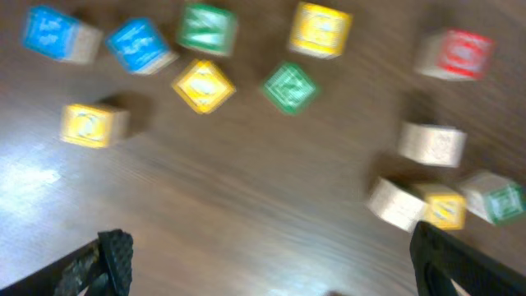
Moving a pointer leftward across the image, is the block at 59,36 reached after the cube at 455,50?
Yes
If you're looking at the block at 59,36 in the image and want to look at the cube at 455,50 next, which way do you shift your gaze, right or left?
Right
